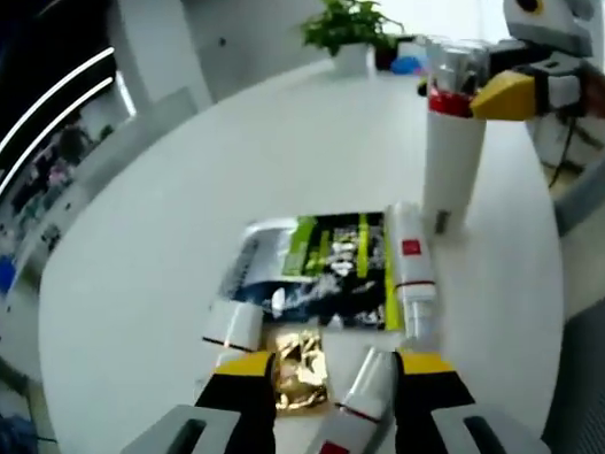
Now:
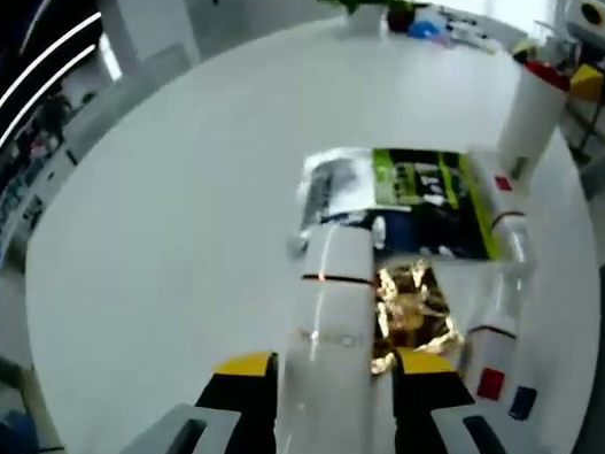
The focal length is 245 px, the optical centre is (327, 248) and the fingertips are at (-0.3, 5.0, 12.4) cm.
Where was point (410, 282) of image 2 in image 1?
[295, 349]
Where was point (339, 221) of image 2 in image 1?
[248, 292]
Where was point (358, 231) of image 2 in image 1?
[247, 304]
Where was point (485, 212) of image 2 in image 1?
[391, 278]
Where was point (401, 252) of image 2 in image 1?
[292, 322]
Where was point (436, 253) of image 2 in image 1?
[326, 324]
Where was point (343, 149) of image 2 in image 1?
[276, 219]
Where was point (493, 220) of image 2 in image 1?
[394, 288]
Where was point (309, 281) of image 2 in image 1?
[207, 342]
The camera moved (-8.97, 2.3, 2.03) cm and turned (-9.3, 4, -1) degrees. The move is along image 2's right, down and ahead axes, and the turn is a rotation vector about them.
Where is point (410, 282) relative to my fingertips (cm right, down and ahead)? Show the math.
Match in image 1: (295, 349)
Lens distortion: small
With the camera's turn undone = (295, 349) rotated by (9.3, -4, 1) degrees = (278, 305)
Shift in x = 278 - 410 = -132 px
Pixels from centre = 278 - 327 = -49 px
Depth = (focal length * move right - pixels from centre * move ahead) / shift = (245 * (-8.97) - (-49) * 2.03) / (-132) = (-2197.65 - (-99.47)) / (-132) = -2098.18 / (-132) = 15.9 cm
Right of the camera: about 5.7 cm
Down from the camera: about 2.3 cm
From the fingertips = (right, down, depth) - fingertips = (5.7, 2.3, 15.9) - (-0.3, 5.0, 12.4) = (6.0, -2.7, 3.5) cm
Is that point where the fingertips would close? no
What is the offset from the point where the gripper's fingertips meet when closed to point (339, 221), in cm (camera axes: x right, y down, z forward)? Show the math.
Match in image 1: (248, 292)
Lens distortion: small
With the camera's turn undone = (248, 292) rotated by (9.3, -4, 1) degrees = (230, 251)
Shift in x = 230 - 339 = -109 px
Pixels from centre = 230 - 327 = -97 px
Depth = (focal length * move right - pixels from centre * move ahead) / shift = (245 * (-8.97) - (-97) * 2.03) / (-109) = (-2197.65 - (-196.91)) / (-109) = -2000.74 / (-109) = 18.4 cm
Right of the camera = (x - centre x) * depth / focal length = (339 - 327) * 18.4 / 245 = 0.9 cm
Down from the camera = (y - centre y) * depth / focal length = (221 - 248) * 18.4 / 245 = -2.0 cm
From the fingertips = (right, down, depth) - fingertips = (0.9, -2.0, 18.4) - (-0.3, 5.0, 12.4) = (1.2, -7.0, 6.0) cm
Is that point where the fingertips would close? no
